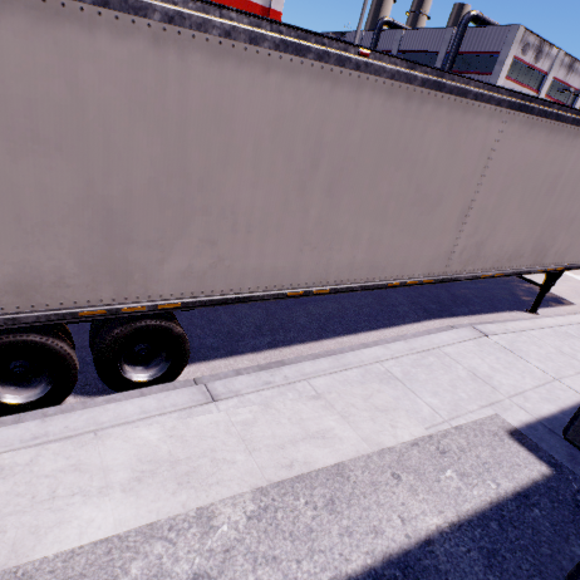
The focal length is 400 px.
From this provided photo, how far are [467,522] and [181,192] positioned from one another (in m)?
4.02

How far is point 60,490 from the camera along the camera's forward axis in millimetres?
2874

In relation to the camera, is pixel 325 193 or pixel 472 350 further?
pixel 472 350

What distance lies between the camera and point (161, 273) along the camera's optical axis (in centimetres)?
427

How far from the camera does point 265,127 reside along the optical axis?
4.18 m

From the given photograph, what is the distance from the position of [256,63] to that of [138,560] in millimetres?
4147

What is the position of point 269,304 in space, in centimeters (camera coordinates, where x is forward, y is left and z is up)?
(742, 39, -29)

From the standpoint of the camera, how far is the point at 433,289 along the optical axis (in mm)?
9726

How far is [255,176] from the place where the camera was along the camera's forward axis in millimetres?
4346

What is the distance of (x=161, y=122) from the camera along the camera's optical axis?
3.66 m

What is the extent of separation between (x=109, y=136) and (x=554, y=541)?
522 cm

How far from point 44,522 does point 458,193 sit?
6238mm

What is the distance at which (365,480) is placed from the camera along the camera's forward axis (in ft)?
11.7

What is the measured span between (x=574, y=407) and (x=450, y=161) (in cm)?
379

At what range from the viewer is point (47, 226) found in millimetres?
3533

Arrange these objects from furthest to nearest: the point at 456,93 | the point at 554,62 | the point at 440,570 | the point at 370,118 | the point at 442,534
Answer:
the point at 554,62 → the point at 456,93 → the point at 370,118 → the point at 442,534 → the point at 440,570

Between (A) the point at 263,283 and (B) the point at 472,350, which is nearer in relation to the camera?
(A) the point at 263,283

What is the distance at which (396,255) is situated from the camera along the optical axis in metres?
6.04

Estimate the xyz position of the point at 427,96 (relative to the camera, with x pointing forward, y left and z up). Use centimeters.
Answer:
(504, -162, 227)

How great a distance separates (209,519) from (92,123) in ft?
10.8

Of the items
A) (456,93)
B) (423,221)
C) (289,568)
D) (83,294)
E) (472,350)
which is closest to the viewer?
(289,568)

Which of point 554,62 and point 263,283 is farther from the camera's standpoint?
point 554,62

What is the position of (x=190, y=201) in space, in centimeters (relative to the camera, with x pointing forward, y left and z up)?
(410, 101, 87)
